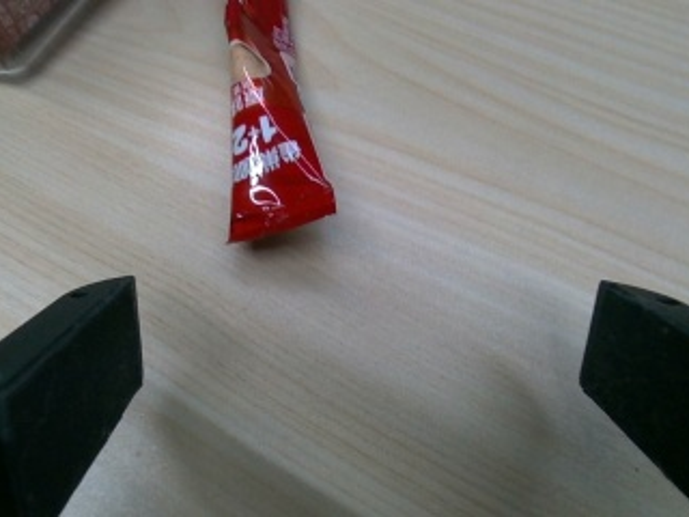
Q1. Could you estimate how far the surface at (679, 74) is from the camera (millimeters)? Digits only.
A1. 155

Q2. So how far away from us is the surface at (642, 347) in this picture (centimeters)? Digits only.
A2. 7.8

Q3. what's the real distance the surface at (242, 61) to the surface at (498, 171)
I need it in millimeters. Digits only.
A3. 76

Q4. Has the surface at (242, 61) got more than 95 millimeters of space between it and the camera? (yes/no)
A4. yes

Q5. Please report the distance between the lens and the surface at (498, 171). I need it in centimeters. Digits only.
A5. 13.3

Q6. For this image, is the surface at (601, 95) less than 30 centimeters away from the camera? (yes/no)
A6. yes

